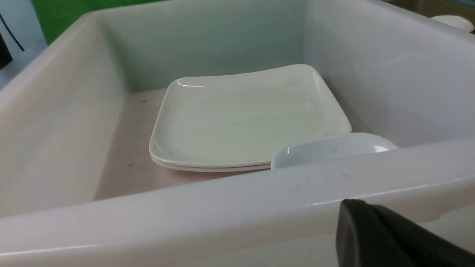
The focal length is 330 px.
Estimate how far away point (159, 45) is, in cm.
56.6
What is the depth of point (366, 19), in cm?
39.2
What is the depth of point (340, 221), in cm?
11.5
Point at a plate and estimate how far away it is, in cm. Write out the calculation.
Position in the image: (245, 119)
Edges: (153, 131), (342, 109)
Size in pixels = √((342 − 153)² + (131 − 109)²) = 190 px
Real size ≈ 24.5 cm
Depth = focal length × real size ÷ size in pixels = 330 × 24.5 ÷ 190 = 42.6 cm
